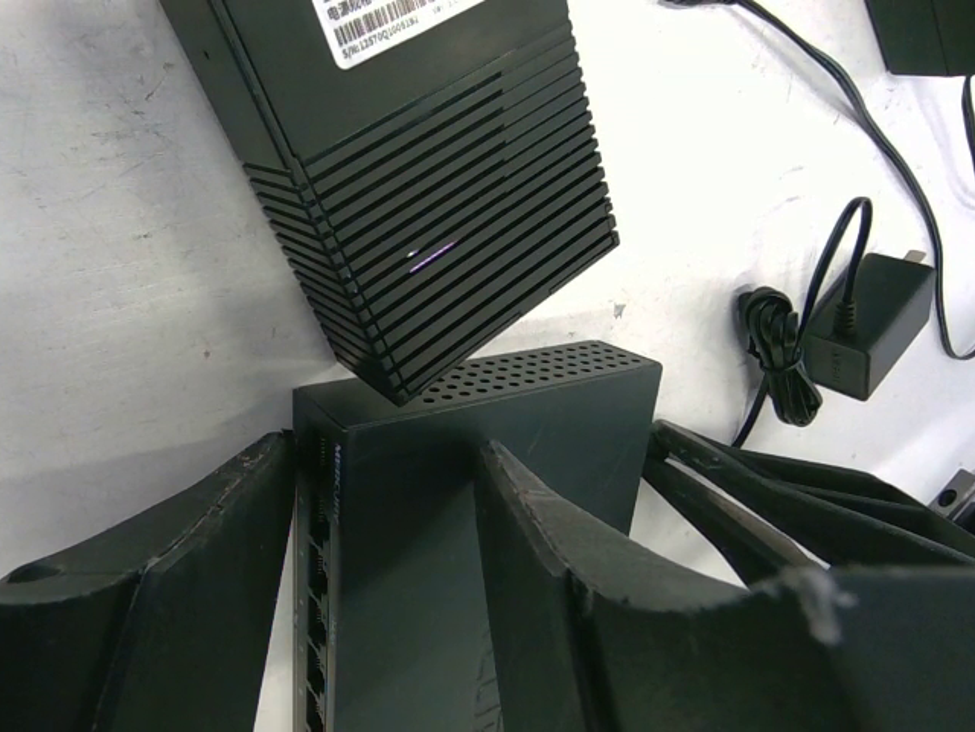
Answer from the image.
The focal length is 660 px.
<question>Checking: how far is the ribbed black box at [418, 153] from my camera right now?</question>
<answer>0.117 m</answer>
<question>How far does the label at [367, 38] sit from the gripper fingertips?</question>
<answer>0.083 m</answer>
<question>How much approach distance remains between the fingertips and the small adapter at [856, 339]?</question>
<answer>0.087 m</answer>
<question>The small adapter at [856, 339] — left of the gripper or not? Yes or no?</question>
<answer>no</answer>
